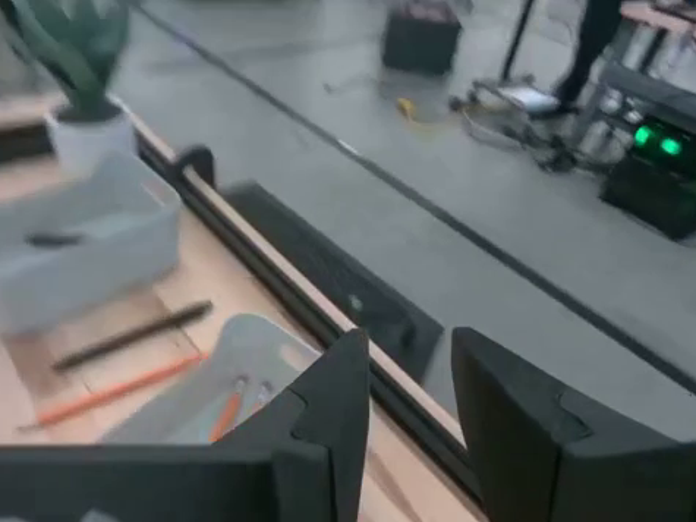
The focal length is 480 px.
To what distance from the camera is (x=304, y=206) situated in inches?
83.39

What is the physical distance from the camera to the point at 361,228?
204.3cm

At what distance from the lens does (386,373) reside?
17.10 inches

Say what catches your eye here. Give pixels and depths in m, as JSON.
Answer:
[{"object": "dark frame rail", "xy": [320, 313], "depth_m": 0.483}]

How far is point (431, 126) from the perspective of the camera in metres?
2.89

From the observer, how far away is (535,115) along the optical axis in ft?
9.80

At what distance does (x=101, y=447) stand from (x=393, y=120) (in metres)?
3.00

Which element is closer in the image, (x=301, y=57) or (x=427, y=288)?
(x=427, y=288)

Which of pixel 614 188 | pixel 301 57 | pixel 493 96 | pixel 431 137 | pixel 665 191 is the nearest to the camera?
pixel 665 191

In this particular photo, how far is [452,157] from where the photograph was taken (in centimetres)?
263.1

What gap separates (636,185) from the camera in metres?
2.37

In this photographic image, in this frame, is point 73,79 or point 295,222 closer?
point 73,79

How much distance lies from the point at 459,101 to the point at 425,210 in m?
1.34

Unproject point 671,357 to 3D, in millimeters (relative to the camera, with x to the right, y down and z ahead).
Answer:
(1181, 350, 1683)

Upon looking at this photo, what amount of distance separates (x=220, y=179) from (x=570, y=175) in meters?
1.91

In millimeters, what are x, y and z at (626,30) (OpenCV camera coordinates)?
(1444, -1197, 2402)

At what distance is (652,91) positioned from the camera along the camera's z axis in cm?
232.1

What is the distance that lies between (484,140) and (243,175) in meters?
1.49
